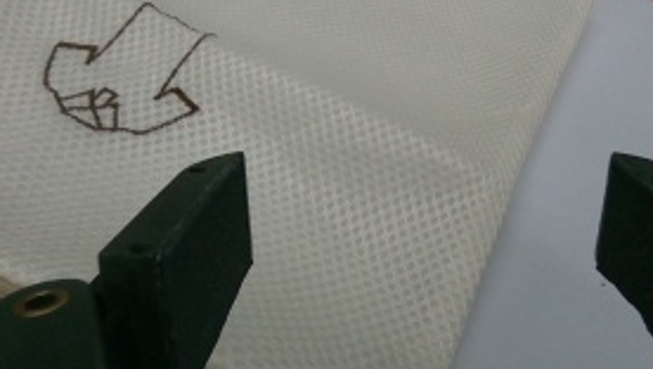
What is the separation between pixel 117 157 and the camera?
7.19 inches

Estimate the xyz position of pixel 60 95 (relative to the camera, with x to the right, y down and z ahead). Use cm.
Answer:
(-9.5, -3.2, 19.4)

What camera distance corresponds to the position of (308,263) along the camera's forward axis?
6.43 inches

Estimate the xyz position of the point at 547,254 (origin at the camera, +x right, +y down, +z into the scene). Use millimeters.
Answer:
(81, 26, 183)

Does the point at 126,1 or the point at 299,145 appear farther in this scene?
the point at 126,1

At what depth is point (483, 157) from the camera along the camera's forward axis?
0.200 m

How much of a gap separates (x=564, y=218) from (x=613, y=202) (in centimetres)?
11.3

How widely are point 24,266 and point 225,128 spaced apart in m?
0.075

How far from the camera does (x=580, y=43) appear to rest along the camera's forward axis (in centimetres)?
27.1

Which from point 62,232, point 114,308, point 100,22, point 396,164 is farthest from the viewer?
point 100,22

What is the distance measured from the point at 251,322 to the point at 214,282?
7.0cm

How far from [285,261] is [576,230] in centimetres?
11.2

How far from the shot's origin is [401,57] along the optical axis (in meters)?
0.238

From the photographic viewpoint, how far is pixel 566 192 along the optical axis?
0.663 ft

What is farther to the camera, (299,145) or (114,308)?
(299,145)

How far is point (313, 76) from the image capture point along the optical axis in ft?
0.725

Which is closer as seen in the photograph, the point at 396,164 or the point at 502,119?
the point at 396,164

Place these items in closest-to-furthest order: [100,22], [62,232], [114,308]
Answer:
[114,308]
[62,232]
[100,22]

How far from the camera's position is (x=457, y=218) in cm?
16.8

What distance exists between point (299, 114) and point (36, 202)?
3.48 inches

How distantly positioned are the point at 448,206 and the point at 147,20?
142 mm

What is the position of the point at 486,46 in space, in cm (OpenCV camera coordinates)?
(8.2, -7.1, 25.2)

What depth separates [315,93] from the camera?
0.198 meters
